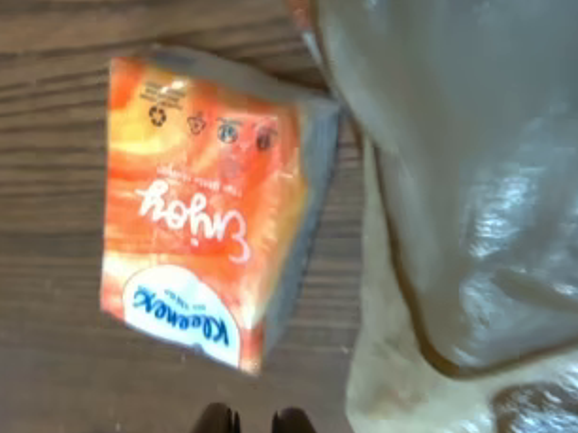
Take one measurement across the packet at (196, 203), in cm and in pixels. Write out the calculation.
Actual size ~ 7.6 cm
Endpoints: (159, 338), (236, 65)
Size in pixels = sqrt((236 - 159)**2 + (338 - 65)**2) = 284 px
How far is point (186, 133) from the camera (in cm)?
14.1
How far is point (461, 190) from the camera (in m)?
0.12
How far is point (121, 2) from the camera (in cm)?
16.1
